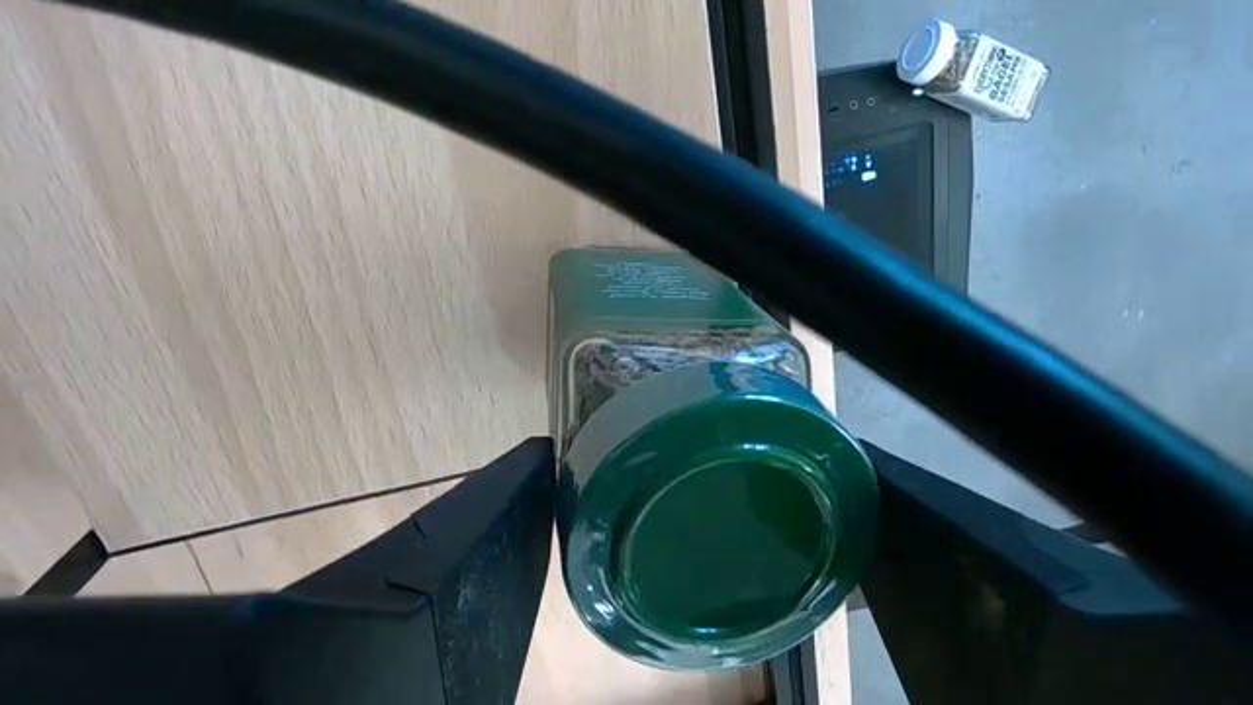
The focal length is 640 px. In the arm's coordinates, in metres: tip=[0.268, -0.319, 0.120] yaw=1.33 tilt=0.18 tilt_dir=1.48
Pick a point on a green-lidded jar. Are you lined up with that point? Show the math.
Green-lidded jar: at (709, 514)
Where the gripper would land: (695, 463)
Gap right in the picture: about -0.005 m (as if seen from straight overhead; perspective puts the point's pixel right of the landing spot)
Gap up in the picture: about 0.006 m (as if seen from straight overhead; perspective puts the point's pixel below the landing spot)
Picture right, in the arm's axes = (cos(yaw), sin(yaw)) = (cos(1.33), sin(1.33)) = (0.238, 0.971)
Picture up, in the arm's axes = (-sin(yaw), cos(yaw)) = (-0.971, 0.238)
Move = gap right * picture right + gap up * picture up = -0.005 * (0.238, 0.971) + 0.006 * (-0.971, 0.238) = (-0.007, -0.003) m
Target = tip + move = (0.268, -0.319) + (-0.007, -0.003) = (0.261, -0.322) m
Length of the move = sqrt((-0.007)^2 + (-0.003)^2) = 0.008 m
Lined up (within 0.02 m)? 0.008 < 0.02, so yes
